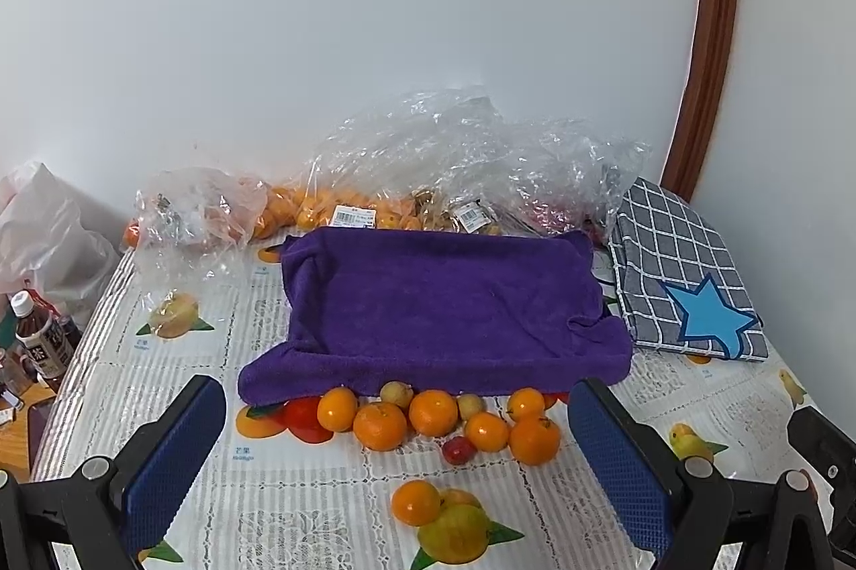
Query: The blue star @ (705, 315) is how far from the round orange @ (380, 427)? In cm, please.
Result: around 43.7 cm
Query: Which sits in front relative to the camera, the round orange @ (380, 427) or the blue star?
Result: the round orange
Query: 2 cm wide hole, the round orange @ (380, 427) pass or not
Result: no
